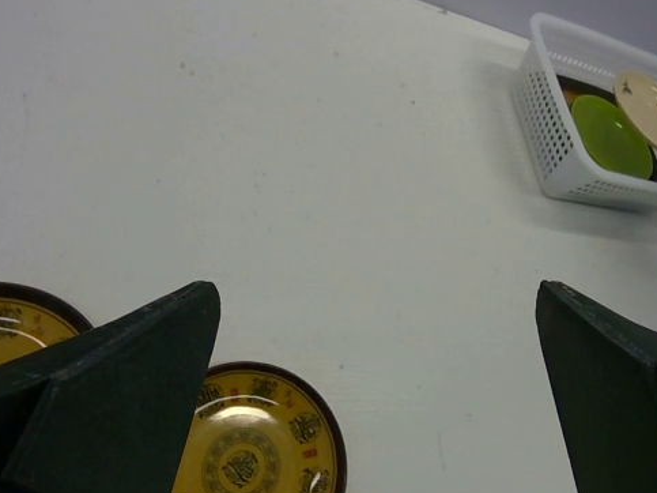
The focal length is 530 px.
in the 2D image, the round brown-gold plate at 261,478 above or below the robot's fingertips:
below
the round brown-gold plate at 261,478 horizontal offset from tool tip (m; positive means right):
-0.090
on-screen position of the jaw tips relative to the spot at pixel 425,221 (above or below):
below
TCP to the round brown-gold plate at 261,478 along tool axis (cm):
2.2
